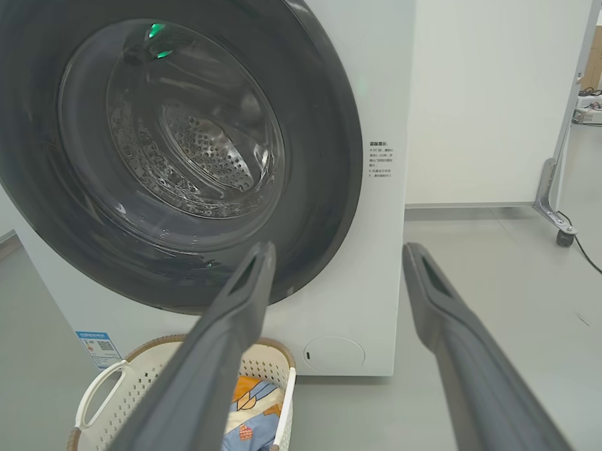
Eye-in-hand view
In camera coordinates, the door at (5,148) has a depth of 418 millimetres.
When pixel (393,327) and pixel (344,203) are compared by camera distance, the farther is pixel (393,327).
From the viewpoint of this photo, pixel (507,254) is 910 millimetres away.
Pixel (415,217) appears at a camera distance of 1149 millimetres.
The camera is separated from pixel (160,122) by 444 millimetres.
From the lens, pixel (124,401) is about 504 millimetres away.
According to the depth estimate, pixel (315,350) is 550 millimetres from the camera.
